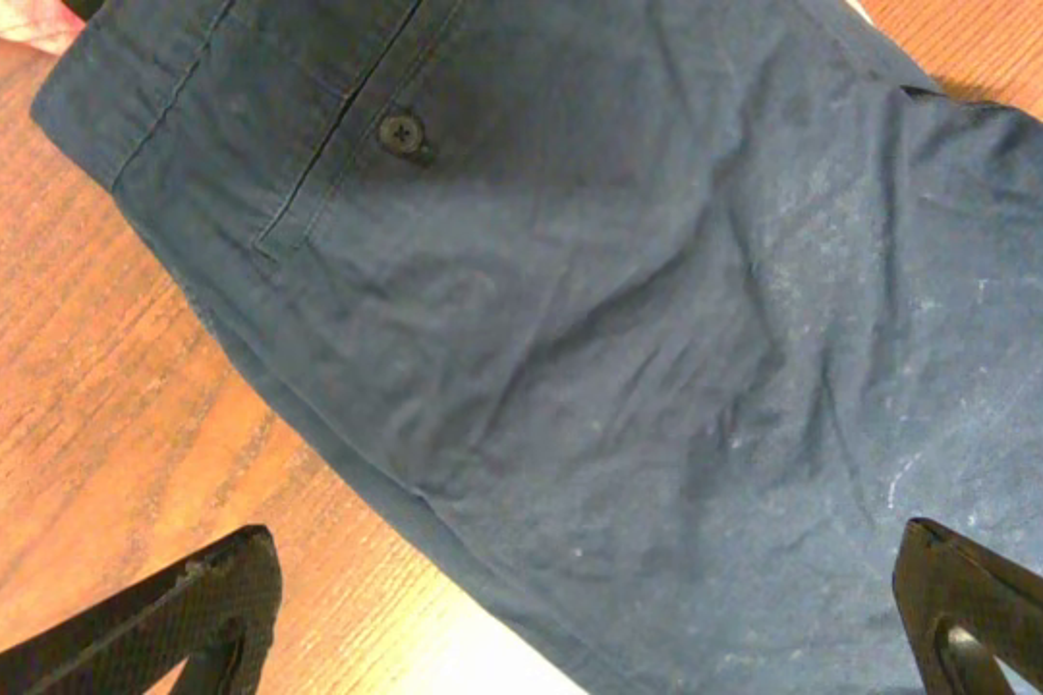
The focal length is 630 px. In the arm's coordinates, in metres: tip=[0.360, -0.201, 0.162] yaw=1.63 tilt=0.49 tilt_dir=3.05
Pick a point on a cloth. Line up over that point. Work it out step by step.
Cloth: pixel (688, 305)
Going straight down, the gripper lands at: (551, 454)
Gap right in the picture ≈ 0.054 m
Gap up in the picture ≈ 0.059 m
Picture right, in the arm's axes = (cos(yaw), sin(yaw)) = (cos(1.63), sin(1.63)) = (-0.059, 0.998)
Picture up, in the arm's axes = (-sin(yaw), cos(yaw)) = (-0.998, -0.059)
Move = gap right * picture right + gap up * picture up = 0.054 * (-0.059, 0.998) + 0.059 * (-0.998, -0.059) = (-0.062, 0.050) m
New position = tip + move = (0.360, -0.201) + (-0.062, 0.050) = (0.298, -0.151) m
Distance to move = sqrt((-0.062)^2 + 0.050^2) = 0.080 m
Lined up before the move (within 0.02 m)? 0.080 >= 0.02, so no
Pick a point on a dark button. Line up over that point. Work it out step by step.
Dark button: pixel (400, 126)
Going straight down, the gripper lands at: (551, 454)
Gap right in the picture ≈ -0.058 m
Gap up in the picture ≈ 0.125 m
Picture right, in the arm's axes = (cos(yaw), sin(yaw)) = (cos(1.63), sin(1.63)) = (-0.059, 0.998)
Picture up, in the arm's axes = (-sin(yaw), cos(yaw)) = (-0.998, -0.059)
Move = gap right * picture right + gap up * picture up = -0.058 * (-0.059, 0.998) + 0.125 * (-0.998, -0.059) = (-0.121, -0.065) m
New position = tip + move = (0.360, -0.201) + (-0.121, -0.065) = (0.239, -0.266) m
Distance to move = sqrt((-0.121)^2 + (-0.065)^2) = 0.137 m
Lined up before the move (within 0.02 m)? 0.137 >= 0.02, so no
